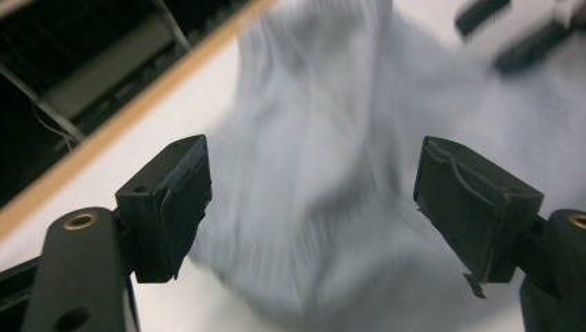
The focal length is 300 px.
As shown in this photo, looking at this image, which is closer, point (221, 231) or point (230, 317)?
point (230, 317)

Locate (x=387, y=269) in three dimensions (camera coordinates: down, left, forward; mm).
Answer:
(65, -60, 190)

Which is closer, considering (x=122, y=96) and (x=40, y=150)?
(x=40, y=150)

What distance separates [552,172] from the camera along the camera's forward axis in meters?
0.198

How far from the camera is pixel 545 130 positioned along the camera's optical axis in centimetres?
21.9

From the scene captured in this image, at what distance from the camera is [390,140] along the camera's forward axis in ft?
0.807

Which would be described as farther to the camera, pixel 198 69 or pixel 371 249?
pixel 198 69

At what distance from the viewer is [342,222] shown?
0.713ft

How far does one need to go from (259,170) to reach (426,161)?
18.9 cm

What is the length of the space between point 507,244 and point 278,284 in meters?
0.159

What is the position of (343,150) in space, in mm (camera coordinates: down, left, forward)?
(-13, -41, 247)

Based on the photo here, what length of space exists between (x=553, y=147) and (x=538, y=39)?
7.5 cm

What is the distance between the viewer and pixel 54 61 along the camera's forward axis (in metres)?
1.467

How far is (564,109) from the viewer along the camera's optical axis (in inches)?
8.86

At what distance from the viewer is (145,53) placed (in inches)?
64.75

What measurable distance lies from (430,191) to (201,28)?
2.494 meters

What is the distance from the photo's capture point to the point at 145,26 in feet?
5.236
